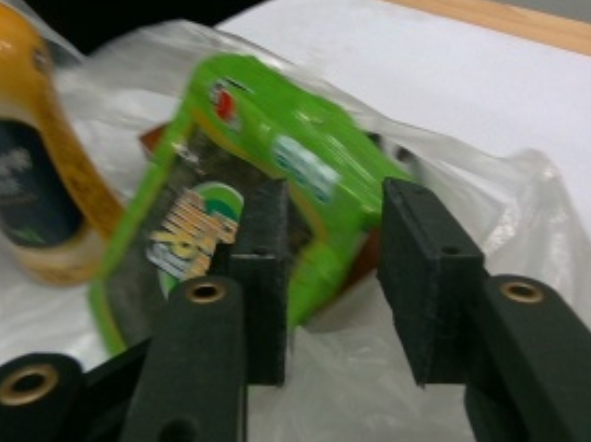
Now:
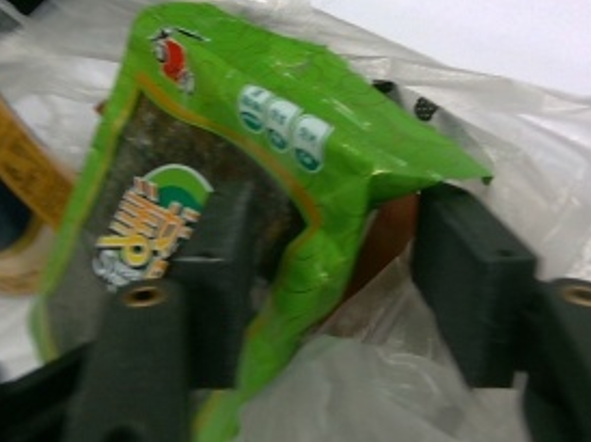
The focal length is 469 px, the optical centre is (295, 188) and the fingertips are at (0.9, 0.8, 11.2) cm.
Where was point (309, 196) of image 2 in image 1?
[319, 220]
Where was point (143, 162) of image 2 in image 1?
[193, 178]
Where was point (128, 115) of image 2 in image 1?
[184, 139]
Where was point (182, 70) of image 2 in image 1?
[231, 114]
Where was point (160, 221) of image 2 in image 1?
[205, 225]
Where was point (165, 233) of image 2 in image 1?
[208, 235]
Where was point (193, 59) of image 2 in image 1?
[240, 107]
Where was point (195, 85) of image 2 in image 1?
[240, 127]
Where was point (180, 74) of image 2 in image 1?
[229, 116]
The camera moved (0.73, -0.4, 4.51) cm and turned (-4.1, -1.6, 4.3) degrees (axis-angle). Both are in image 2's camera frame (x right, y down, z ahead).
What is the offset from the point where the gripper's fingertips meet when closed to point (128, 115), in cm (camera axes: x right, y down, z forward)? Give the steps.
Same point in image 1: (184, 139)
Lens distortion: small
Without the rotation = (184, 139) rotated by (4.1, 1.6, -4.3) degrees = (192, 113)
Disparity in x = 192 − 128 = 64 px
Pixels from centre = 192 − 295 = -103 px
Depth = (focal length × move right − pixels from centre × move ahead) ÷ disparity = (469 × 0.73 − (-103) × 4.51) ÷ 64 = (342.37 − (-464.53)) ÷ 64 = 806.9 ÷ 64 = 12.6 cm
Right of the camera = (x − centre x) × depth ÷ focal length = (128 − 295) × 12.6 ÷ 469 = -4.5 cm
Down from the camera = (y − centre y) × depth ÷ focal length = (115 − 188) × 12.6 ÷ 469 = -2.0 cm
From the fingertips = (right, down, depth) − fingertips = (-4.5, -2.0, 12.6) − (0.9, 0.8, 11.2) = (-5.4, -2.8, 1.4) cm
Is that point where the fingertips would close? no
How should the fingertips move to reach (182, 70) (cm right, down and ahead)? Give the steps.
Same point in image 1: (231, 114)
Lens distortion: small
Without the rotation = (231, 114) rotated by (4.1, 1.6, -4.3) degrees = (237, 84)
Disparity in x = 237 − 182 = 55 px
Pixels from centre = 237 − 295 = -58 px
Depth = (focal length × move right − pixels from centre × move ahead) ÷ disparity = (469 × 0.73 − (-58) × 4.51) ÷ 55 = (342.37 − (-261.58)) ÷ 55 = 603.95 ÷ 55 = 11.0 cm
Right of the camera = (x − centre x) × depth ÷ focal length = (182 − 295) × 11.0 ÷ 469 = -2.7 cm
Down from the camera = (y − centre y) × depth ÷ focal length = (70 − 188) × 11.0 ÷ 469 = -2.8 cm
From the fingertips = (right, down, depth) − fingertips = (-2.7, -2.8, 11.0) − (0.9, 0.8, 11.2) = (-3.6, -3.6, -0.2) cm
Is that point where the fingertips would close? no
